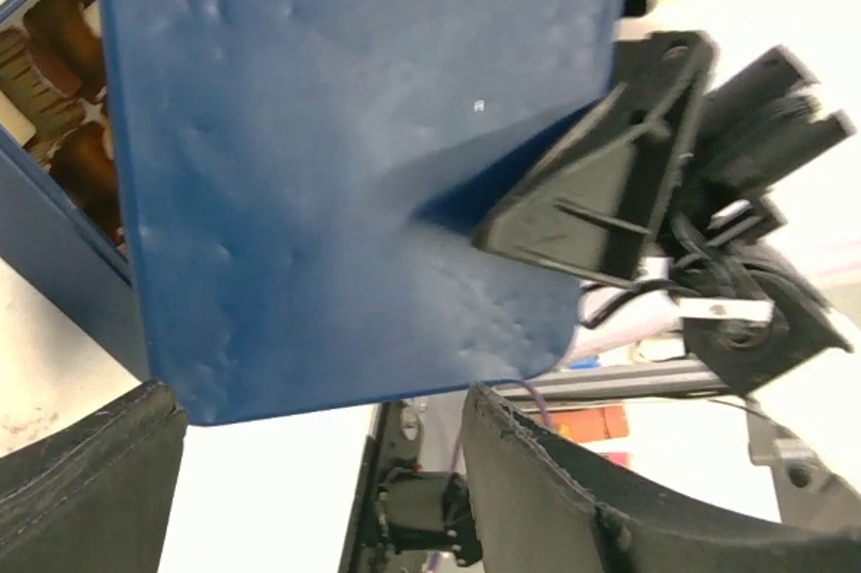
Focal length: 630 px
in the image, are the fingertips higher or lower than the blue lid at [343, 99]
Lower

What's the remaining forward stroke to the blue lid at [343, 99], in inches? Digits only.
4.6

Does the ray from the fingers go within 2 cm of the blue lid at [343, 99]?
Yep

